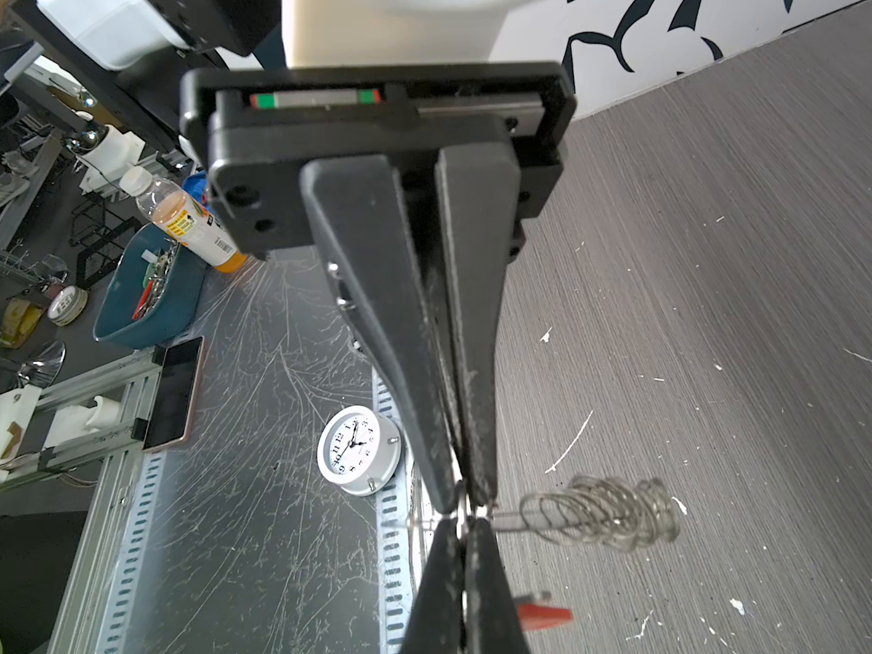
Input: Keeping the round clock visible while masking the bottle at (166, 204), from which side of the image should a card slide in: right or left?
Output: left
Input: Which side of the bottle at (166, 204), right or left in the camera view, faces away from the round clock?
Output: left
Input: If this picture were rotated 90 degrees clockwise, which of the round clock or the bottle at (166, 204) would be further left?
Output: the round clock
